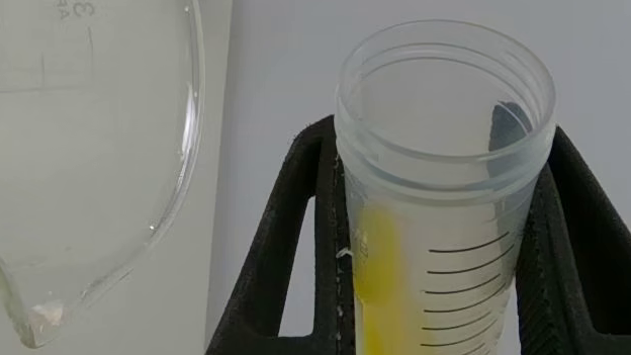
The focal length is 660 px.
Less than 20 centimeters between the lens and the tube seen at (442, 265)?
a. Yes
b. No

a. Yes

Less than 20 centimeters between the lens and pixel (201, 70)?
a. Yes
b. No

b. No

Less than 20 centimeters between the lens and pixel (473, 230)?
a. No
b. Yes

b. Yes

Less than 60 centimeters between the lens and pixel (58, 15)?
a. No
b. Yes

b. Yes

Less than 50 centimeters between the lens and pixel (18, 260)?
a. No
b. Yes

b. Yes

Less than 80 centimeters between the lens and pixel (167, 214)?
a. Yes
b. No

a. Yes

